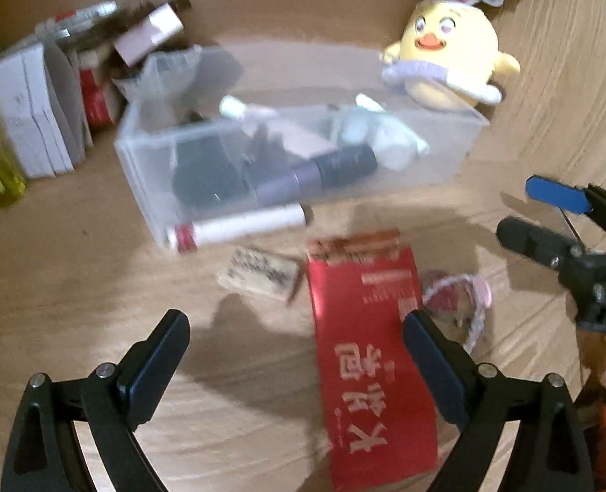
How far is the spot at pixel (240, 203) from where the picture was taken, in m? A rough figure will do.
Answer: Approximately 0.16 meters.
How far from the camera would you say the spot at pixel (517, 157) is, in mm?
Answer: Its depth is about 306 millimeters.
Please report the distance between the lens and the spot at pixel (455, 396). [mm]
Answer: The camera is 64 millimeters from the spot at pixel (455, 396).
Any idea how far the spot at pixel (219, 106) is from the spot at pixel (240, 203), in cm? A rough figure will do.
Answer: I'd say 15 centimeters.
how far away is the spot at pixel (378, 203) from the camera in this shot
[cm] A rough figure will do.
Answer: I'd say 20 centimeters.
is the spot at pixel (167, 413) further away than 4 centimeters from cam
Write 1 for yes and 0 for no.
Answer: 1
